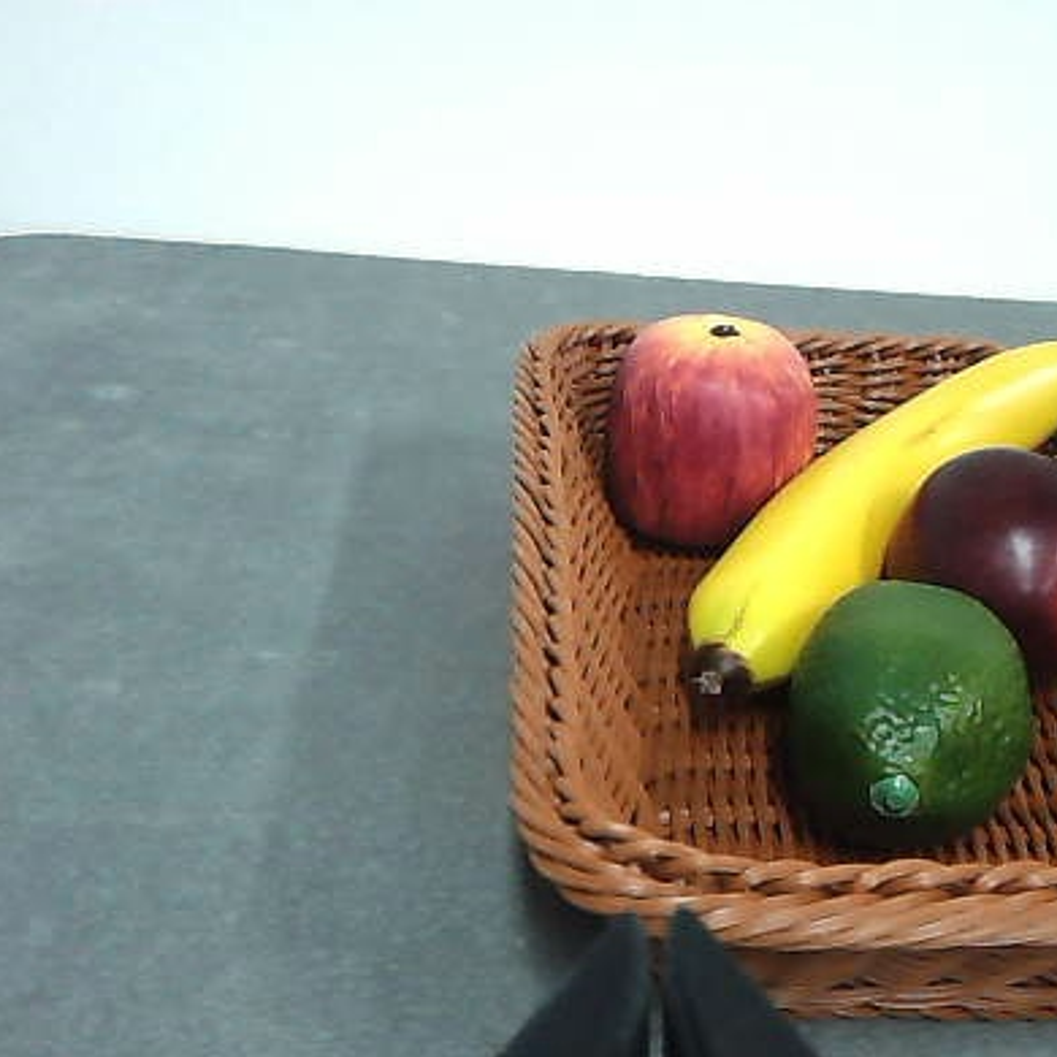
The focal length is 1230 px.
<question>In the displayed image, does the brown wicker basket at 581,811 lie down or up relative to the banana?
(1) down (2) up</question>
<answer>(1) down</answer>
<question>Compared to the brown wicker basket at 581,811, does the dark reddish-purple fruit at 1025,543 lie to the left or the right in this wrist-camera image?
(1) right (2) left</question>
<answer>(1) right</answer>
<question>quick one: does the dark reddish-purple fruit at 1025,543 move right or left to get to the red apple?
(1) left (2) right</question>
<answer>(1) left</answer>
